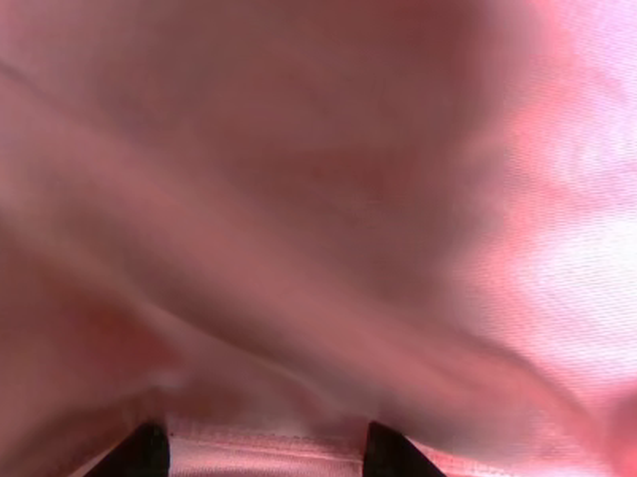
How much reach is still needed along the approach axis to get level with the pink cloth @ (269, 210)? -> 0.012 m
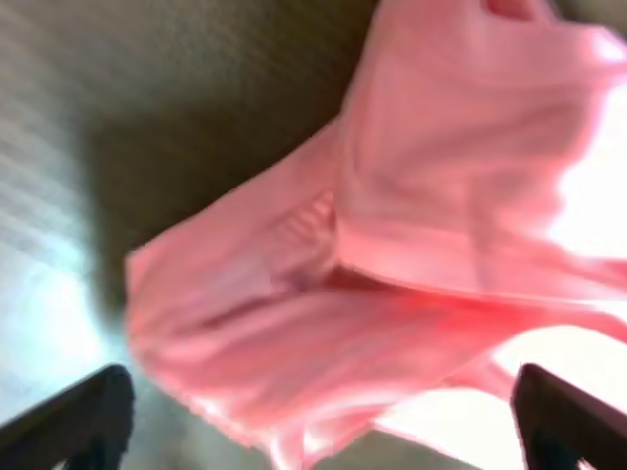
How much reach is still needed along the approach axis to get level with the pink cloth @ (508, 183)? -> 0.032 m
